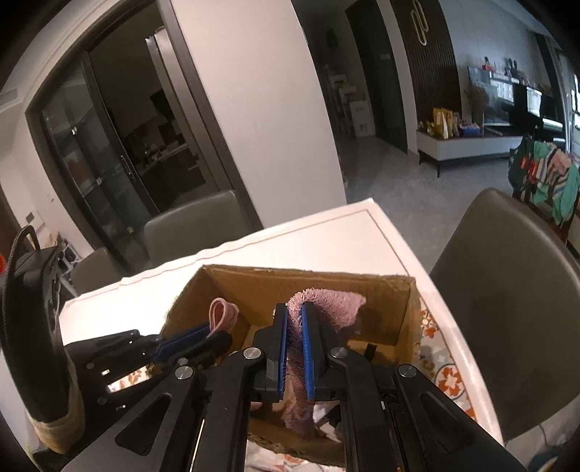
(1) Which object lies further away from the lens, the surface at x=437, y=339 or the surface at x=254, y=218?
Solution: the surface at x=254, y=218
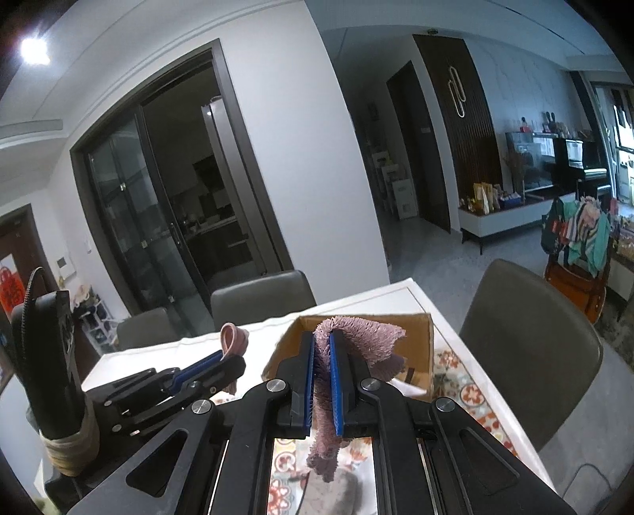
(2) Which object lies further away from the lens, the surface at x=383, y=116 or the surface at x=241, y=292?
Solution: the surface at x=383, y=116
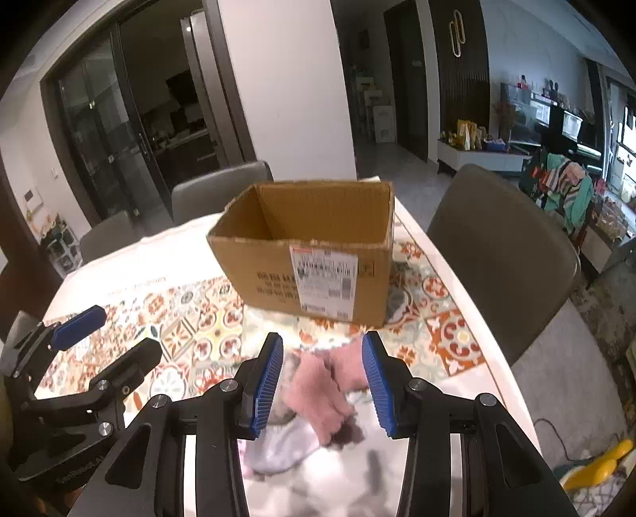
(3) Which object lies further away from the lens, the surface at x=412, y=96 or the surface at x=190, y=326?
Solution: the surface at x=412, y=96
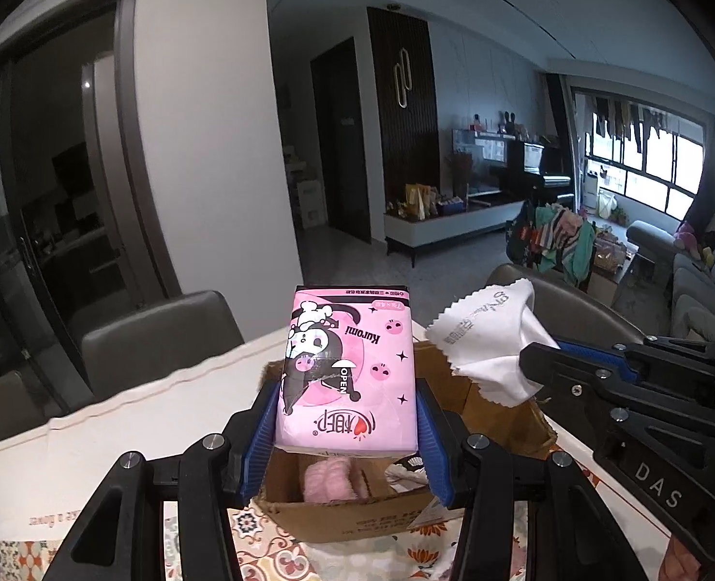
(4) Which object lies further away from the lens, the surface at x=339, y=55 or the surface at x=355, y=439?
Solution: the surface at x=339, y=55
